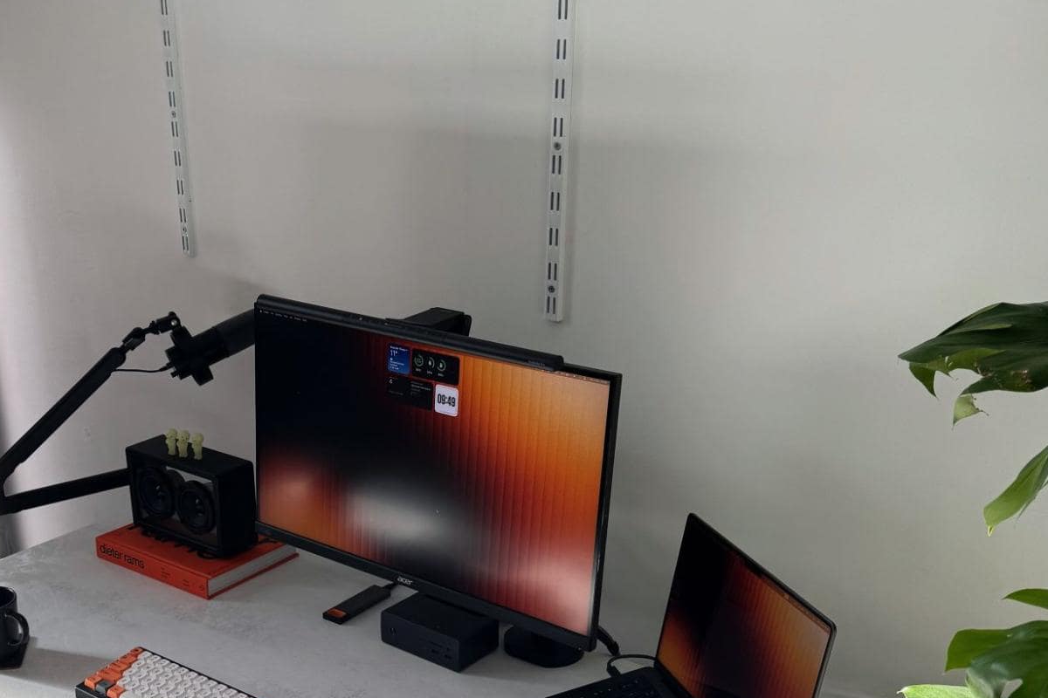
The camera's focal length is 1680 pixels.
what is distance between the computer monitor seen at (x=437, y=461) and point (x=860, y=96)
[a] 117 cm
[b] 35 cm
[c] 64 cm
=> c
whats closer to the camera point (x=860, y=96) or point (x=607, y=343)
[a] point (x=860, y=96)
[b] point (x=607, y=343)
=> a
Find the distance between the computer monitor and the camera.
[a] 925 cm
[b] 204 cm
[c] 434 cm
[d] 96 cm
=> b
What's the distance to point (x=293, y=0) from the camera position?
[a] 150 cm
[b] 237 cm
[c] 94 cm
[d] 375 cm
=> b
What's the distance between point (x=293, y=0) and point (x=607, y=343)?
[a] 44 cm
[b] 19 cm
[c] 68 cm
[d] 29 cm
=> c
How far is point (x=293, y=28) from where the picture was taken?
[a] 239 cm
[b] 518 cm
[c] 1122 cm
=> a
